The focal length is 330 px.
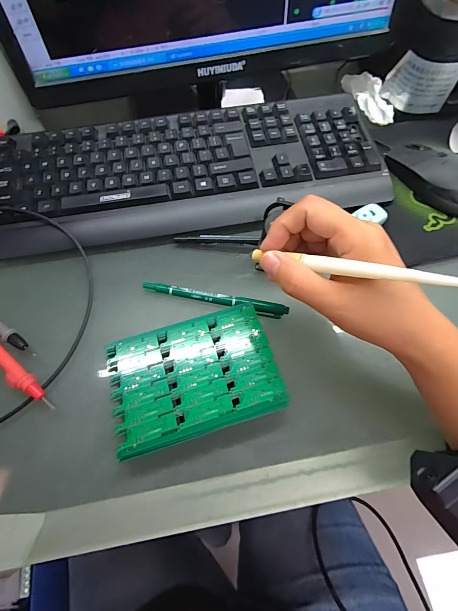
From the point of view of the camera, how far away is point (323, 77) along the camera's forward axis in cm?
47.5

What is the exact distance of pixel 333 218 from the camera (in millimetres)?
195

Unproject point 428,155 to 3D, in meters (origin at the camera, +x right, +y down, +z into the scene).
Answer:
(0.218, -0.167, 0.360)

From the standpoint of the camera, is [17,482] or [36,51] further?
[36,51]

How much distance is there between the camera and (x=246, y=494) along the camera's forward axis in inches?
9.94

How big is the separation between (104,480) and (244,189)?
0.974 ft

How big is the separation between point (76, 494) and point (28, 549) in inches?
1.64

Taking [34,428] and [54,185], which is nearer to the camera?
[34,428]

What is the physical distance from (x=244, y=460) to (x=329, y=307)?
14.0 centimetres

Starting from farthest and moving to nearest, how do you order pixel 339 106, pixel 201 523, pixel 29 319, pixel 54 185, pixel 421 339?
pixel 339 106 > pixel 54 185 > pixel 29 319 > pixel 201 523 > pixel 421 339

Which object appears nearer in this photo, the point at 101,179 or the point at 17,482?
the point at 17,482

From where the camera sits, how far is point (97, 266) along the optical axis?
32.5cm

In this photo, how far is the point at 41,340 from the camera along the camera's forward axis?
0.963 ft

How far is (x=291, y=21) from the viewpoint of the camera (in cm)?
34.9

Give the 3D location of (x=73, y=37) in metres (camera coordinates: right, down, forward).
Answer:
(-0.280, -0.484, 0.553)

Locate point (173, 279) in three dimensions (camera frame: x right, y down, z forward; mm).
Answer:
(-57, -27, 324)

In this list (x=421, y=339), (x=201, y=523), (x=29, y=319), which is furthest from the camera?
(x=29, y=319)

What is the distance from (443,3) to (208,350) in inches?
17.37

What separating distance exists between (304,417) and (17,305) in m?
0.280

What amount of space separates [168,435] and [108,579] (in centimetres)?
33.2

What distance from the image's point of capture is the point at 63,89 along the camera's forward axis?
373 mm

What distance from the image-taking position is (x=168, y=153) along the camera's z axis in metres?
0.355

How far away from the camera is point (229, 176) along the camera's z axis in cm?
34.8
